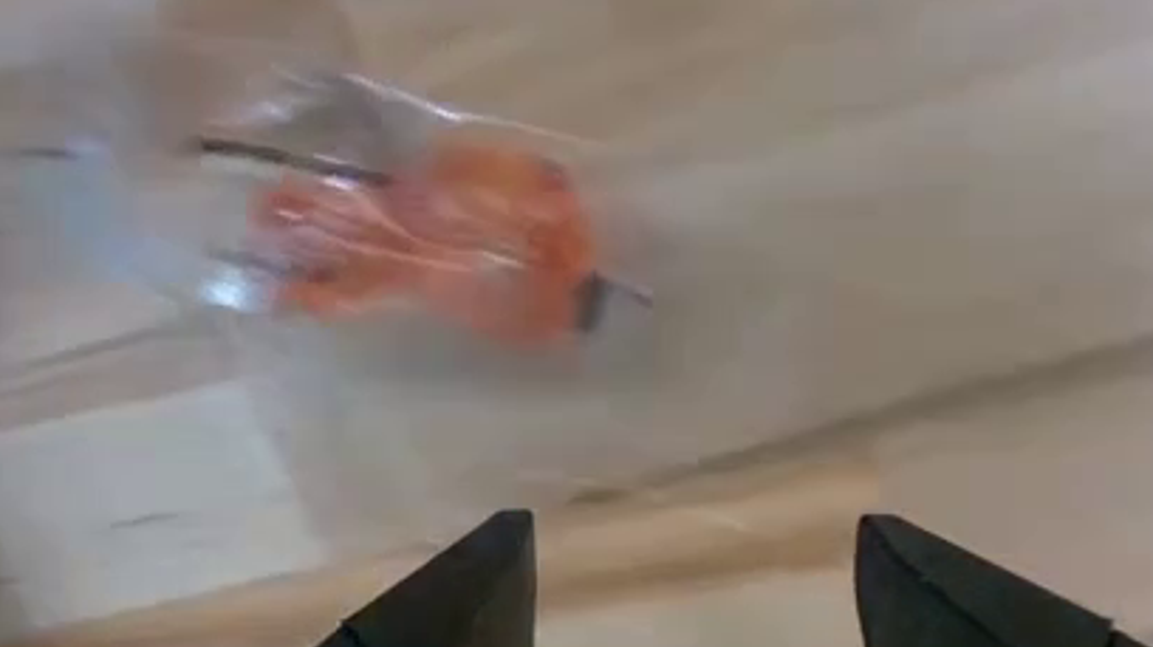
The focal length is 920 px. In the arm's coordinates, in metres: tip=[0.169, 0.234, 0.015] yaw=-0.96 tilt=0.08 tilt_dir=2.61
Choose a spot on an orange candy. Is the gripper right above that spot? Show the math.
Orange candy: pixel (425, 238)
Going straight down, the gripper lands at: (698, 467)
Gap right in the picture ≈ -0.036 m
Gap up in the picture ≈ 0.034 m
Picture right, in the arm's axes = (cos(yaw), sin(yaw)) = (cos(-0.96), sin(-0.96)) = (0.574, -0.819)
Picture up, in the arm's axes = (-sin(yaw), cos(yaw)) = (0.819, 0.574)
Move = gap right · picture right + gap up · picture up = -0.036 · (0.574, -0.819) + 0.034 · (0.819, 0.574) = (0.007, 0.049) m
Target = tip + move = (0.169, 0.234) + (0.007, 0.049) = (0.176, 0.283) m
Length of the move = √(0.007² + 0.049²) = 0.049 m
Lined up (within 0.02 m)? 0.049 ≥ 0.02, so no
